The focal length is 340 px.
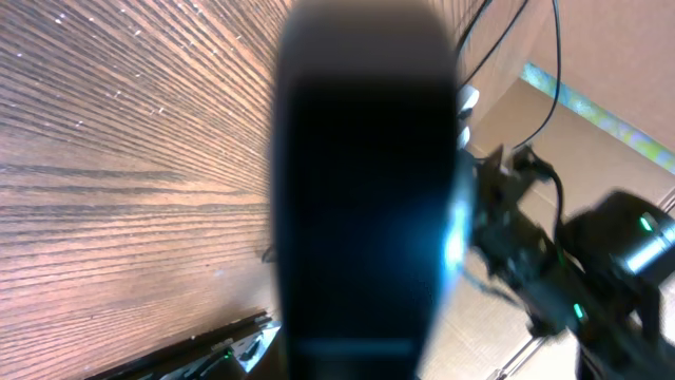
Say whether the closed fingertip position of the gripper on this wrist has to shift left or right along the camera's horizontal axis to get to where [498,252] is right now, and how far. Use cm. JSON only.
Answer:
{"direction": "right", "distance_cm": 13.8}

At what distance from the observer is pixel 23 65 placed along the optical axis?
0.367 ft

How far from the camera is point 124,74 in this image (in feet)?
0.451

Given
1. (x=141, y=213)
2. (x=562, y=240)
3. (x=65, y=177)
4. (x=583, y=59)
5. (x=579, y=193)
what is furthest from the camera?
(x=579, y=193)

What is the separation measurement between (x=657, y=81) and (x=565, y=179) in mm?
267

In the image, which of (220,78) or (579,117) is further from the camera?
(579,117)

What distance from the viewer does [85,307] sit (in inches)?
8.56

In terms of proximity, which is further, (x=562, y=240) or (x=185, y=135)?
(x=562, y=240)

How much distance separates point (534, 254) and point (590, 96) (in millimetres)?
690

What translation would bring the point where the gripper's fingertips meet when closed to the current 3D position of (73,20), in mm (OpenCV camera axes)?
(-87, -90, 18)

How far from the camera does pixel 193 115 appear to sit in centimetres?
17.8

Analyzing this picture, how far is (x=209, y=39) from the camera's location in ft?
0.508

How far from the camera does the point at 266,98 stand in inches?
8.29

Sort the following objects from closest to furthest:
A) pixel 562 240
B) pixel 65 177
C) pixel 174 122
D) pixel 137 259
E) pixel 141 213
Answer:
pixel 65 177, pixel 174 122, pixel 141 213, pixel 137 259, pixel 562 240

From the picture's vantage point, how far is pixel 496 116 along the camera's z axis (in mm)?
888

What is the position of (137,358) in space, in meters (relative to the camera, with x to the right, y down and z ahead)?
(-0.192, 0.160, 0.325)

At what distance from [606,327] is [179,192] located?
0.326 m

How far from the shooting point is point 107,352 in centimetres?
27.4

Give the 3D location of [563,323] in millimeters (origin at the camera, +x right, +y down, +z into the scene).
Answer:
(186, 110, 280)

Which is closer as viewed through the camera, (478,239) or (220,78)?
(220,78)

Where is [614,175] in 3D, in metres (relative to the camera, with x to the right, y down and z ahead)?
(0.639, -0.035, 0.786)

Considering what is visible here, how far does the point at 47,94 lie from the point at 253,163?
0.134m

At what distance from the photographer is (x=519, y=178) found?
30.3 cm

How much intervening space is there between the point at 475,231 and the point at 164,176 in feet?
0.808

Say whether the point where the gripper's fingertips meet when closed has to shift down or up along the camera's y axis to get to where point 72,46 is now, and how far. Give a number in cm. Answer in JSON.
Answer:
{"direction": "up", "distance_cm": 8.4}

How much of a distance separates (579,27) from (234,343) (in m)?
0.792

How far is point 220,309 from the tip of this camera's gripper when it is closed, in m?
0.353
